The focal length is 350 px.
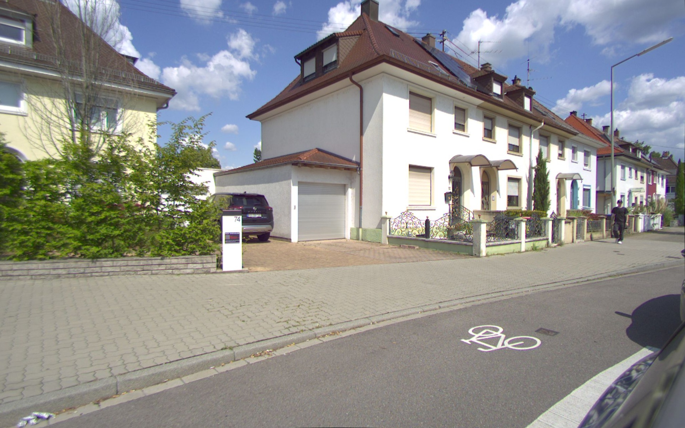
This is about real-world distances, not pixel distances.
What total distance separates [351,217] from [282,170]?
10.8 feet

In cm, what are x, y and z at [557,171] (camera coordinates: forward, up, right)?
(2321, 243, 1439)

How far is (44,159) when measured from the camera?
21.4 ft

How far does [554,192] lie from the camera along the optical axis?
22951mm

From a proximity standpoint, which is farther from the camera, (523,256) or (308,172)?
(308,172)

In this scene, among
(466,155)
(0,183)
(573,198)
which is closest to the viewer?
(0,183)

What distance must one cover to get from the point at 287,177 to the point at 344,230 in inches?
127

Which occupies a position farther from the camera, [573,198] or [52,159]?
[573,198]

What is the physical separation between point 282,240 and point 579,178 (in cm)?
2380

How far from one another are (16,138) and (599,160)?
36712 millimetres

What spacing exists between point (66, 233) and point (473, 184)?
15.5 meters

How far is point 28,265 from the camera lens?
5.95 m

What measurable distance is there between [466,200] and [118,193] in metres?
14.3

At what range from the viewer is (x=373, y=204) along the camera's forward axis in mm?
13244

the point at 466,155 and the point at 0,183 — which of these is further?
the point at 466,155

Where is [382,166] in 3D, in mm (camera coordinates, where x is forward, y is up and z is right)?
(12875, 1516, 1643)

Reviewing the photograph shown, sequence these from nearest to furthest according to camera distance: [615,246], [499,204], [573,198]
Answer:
[615,246]
[499,204]
[573,198]

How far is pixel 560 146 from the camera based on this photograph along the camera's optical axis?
23.4 metres

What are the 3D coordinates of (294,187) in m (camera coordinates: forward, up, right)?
(12.50, 0.75, -1.54)

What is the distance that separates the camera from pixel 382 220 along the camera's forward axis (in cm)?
1280

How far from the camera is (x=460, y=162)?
53.2 feet

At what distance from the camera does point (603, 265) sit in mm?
9083

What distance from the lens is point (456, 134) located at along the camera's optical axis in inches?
621
